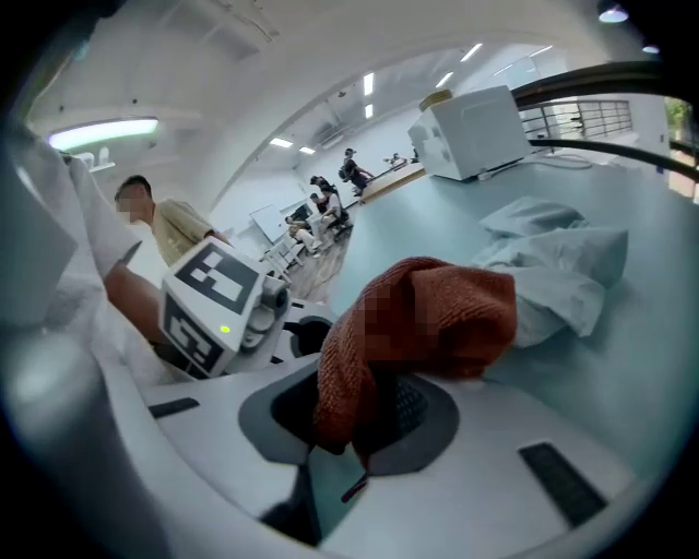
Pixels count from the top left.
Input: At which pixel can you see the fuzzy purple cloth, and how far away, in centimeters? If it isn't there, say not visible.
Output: not visible
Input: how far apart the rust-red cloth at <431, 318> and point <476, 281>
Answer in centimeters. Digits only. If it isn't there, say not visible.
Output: 3
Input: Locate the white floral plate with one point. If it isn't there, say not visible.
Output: not visible
